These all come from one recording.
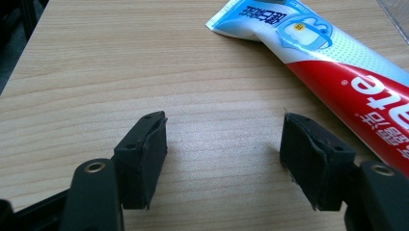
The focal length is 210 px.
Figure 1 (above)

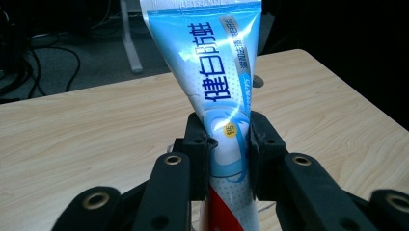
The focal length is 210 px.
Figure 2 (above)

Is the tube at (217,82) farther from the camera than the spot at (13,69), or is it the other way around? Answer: The spot at (13,69)
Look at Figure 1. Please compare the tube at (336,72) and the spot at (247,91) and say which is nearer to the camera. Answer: The tube at (336,72)
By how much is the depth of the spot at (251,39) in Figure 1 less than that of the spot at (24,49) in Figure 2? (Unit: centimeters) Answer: 122.3 centimetres
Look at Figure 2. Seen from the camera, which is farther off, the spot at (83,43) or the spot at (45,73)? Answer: The spot at (83,43)
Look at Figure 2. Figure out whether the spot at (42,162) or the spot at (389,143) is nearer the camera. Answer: The spot at (42,162)
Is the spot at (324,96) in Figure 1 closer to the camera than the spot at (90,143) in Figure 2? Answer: Yes
